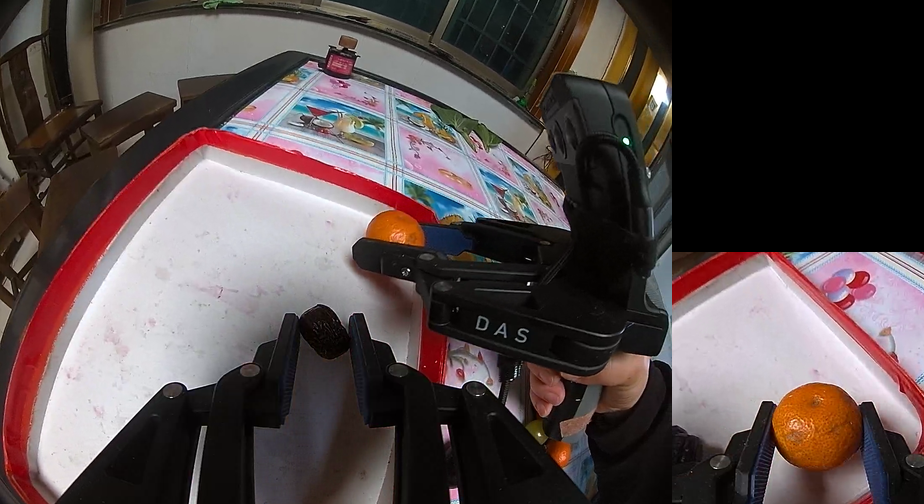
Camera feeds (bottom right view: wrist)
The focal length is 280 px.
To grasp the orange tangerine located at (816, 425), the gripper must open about 35mm.
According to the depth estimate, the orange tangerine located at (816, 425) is 98mm from the camera.
